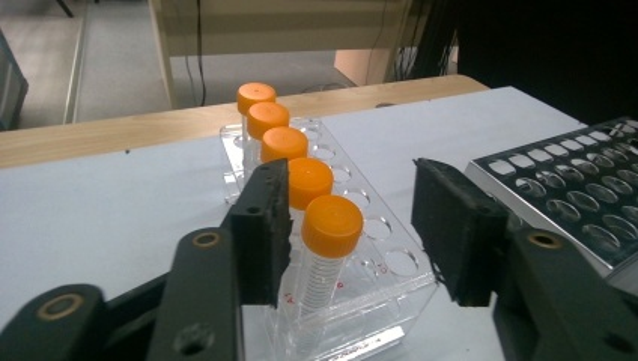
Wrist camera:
Which is further into the scene, the spot at pixel (170,116) or the metal rack at (571,196)?
Answer: spot at pixel (170,116)
i need the depth for the spot at pixel (379,253)
[cm] No need to be exact.
Answer: 17
Looking at this photo, would you say the spot at pixel (154,151) is nearer to the camera than the spot at pixel (440,54)? (Y/N)
Answer: Y
What's the camera depth reading for the spot at pixel (494,71)? [cm] No need to be exact.
Answer: 126
How far from the metal rack at (571,196) is the spot at pixel (379,253)? [cm] No need to be exact.
Answer: 15
